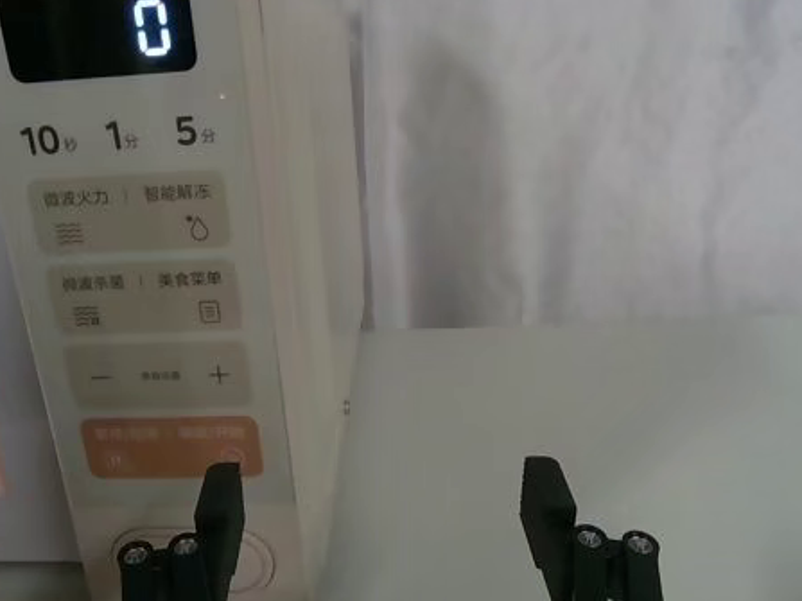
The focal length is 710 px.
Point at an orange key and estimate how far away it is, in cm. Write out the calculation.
Position in the image: (164, 445)
Endpoints: (85, 447), (261, 447)
Size in the image = 261 - 85 = 176 px
True size: about 5.8 cm
Distance from the camera = focal length * true size / size in the image = 710 * 5.8 / 176 = 23.4 cm
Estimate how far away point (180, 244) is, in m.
0.205
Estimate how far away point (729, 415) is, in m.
0.376
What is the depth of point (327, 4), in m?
0.355
